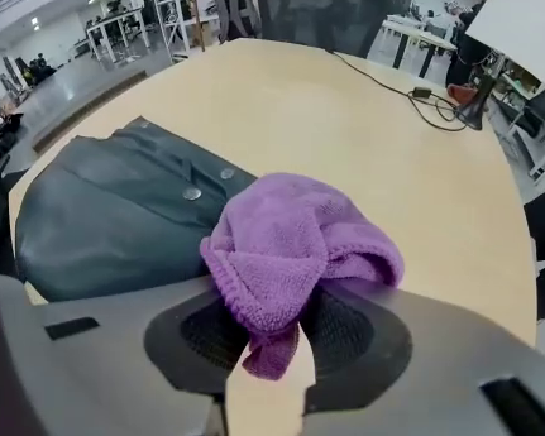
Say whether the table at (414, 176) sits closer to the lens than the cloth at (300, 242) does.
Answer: No.
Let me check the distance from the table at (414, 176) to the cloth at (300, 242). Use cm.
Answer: Roughly 26.3 cm.
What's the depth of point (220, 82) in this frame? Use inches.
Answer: It's 15.3 in away.
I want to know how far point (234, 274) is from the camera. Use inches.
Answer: I'd estimate 3.1 in.
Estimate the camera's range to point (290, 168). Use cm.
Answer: Point (290, 168) sits about 25.3 cm away.
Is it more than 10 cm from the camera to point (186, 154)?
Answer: Yes.
